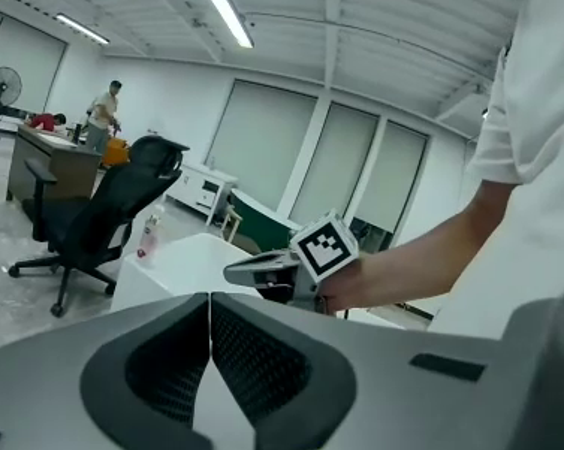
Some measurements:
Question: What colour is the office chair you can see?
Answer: Black

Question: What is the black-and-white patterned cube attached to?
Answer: It is on the grey device that the person on the right is holding.

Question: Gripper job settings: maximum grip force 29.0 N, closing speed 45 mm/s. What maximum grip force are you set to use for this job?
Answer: The maximum grip force is set to 29.0 N.

Question: In this picture, how far from the camera is the bottle @ (x=150, y=239)? Answer in m. Answer in JSON.
Answer: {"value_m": 0.71}

Question: I'd like to know the distance between the surface at (x=265, y=229) and the bottle @ (x=150, y=239). Answer in m. Answer in JSON.
Answer: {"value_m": 2.36}

Question: Could you check if the surface at (x=63, y=307) is closer to the camera than 0.49 m? Answer in JSON.
Answer: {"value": false}

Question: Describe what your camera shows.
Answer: A gripper's jaws are in the foreground of a tilted view of a white room, with a person's arm holding a device with a marker cube on the right, an office chair on the left, and people near a desk in the background.

Question: Which one's nearer, the surface at (x=265, y=229) or the surface at (x=144, y=219)? Answer in JSON.
Answer: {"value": "surface at (x=144, y=219)"}

